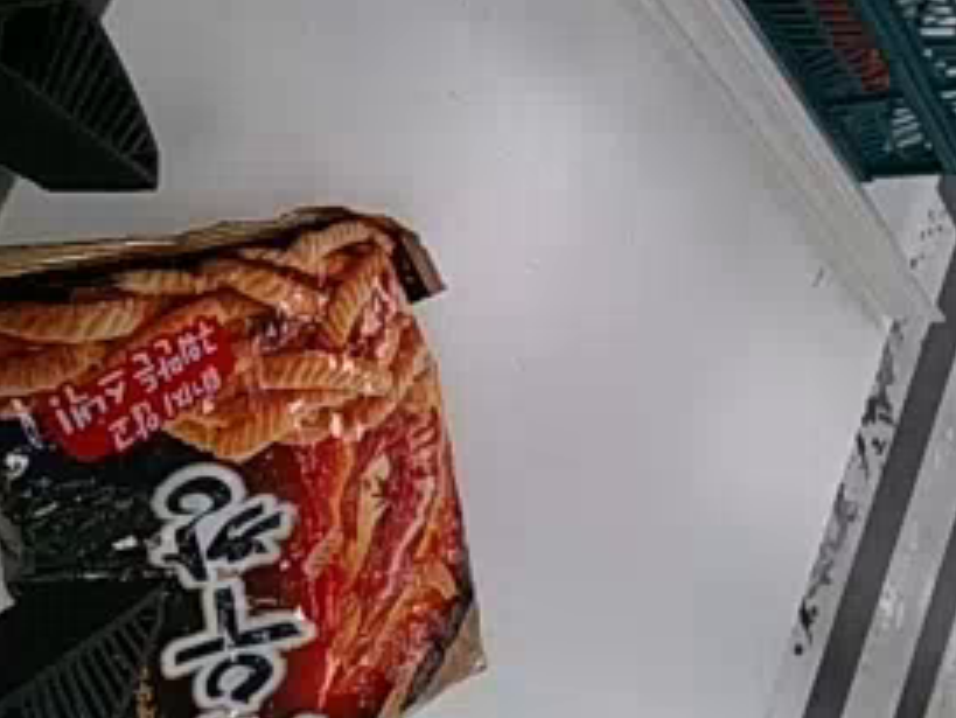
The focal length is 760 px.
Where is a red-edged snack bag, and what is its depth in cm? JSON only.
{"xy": [183, 380], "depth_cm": 20.8}
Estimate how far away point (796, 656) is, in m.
2.36
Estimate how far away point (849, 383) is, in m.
0.59
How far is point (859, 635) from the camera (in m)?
2.67
